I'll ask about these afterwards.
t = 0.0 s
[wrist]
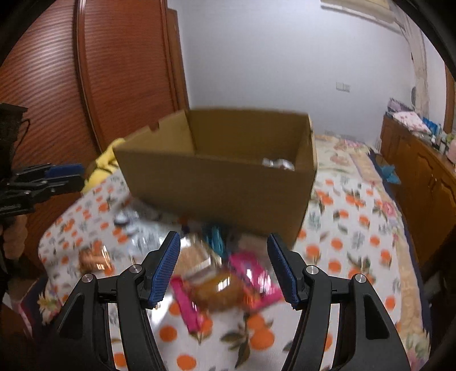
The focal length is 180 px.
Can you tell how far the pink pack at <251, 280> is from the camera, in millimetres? About 185mm.
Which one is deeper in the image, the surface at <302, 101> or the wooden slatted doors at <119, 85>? The surface at <302, 101>.
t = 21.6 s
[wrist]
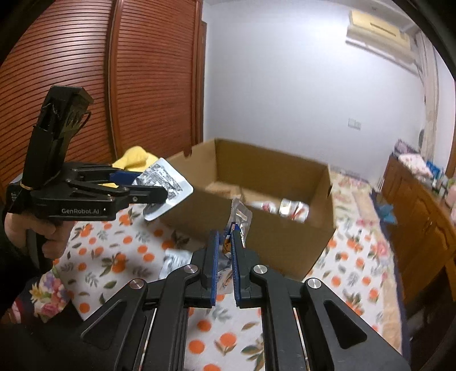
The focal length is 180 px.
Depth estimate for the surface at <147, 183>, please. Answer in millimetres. About 188mm.
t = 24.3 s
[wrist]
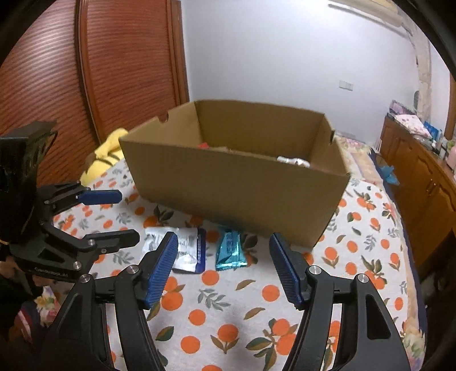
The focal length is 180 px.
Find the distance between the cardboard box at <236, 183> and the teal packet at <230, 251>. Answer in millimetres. About 85mm.
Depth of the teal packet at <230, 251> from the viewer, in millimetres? About 207mm.
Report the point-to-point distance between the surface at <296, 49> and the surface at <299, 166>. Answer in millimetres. About 2032mm.
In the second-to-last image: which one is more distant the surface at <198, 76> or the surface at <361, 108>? The surface at <361, 108>.
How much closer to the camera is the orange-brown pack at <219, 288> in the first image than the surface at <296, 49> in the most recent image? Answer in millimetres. 1162mm.
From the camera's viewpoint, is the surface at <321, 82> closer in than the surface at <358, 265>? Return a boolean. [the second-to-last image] False
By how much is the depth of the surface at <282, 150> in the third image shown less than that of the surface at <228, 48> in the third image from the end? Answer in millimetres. 1206mm.
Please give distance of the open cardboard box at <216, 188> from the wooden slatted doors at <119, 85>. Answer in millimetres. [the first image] About 985mm.
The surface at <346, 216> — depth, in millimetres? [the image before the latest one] About 813mm.
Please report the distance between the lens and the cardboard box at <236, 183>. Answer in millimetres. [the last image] About 188mm.
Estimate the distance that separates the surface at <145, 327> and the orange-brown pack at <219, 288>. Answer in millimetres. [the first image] About 126mm.
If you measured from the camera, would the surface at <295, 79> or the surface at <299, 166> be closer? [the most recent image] The surface at <299, 166>.
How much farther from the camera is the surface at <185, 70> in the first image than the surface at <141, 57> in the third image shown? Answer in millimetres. 1176mm.
